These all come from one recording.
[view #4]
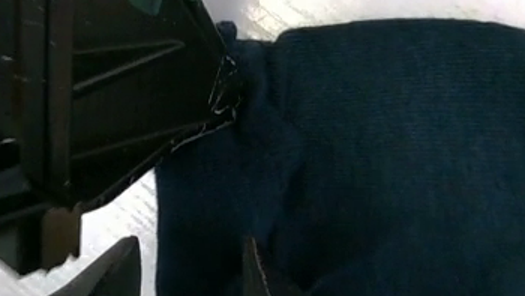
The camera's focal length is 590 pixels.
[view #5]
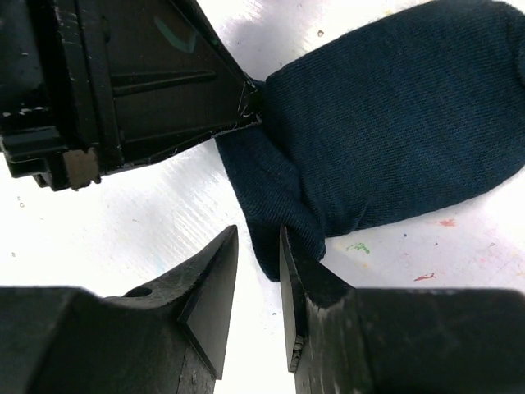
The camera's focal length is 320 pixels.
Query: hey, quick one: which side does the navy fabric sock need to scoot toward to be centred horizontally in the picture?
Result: left
